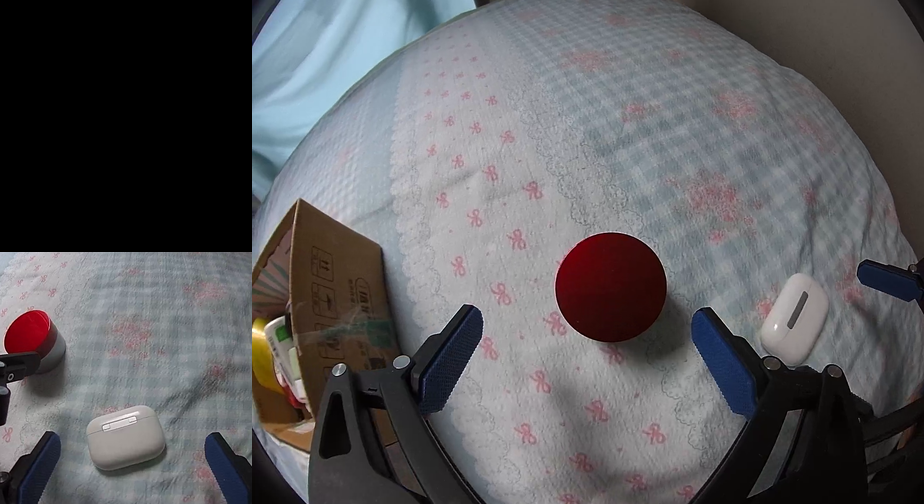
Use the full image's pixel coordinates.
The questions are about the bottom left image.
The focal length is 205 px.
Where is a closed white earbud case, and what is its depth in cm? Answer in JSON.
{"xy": [126, 437], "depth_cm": 14.3}
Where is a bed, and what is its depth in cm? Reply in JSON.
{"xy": [197, 319], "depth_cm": 19.6}
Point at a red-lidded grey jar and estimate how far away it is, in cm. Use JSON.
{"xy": [38, 342], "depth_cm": 16.1}
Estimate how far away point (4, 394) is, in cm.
8.8
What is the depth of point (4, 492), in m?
0.061
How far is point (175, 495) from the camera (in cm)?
13.3
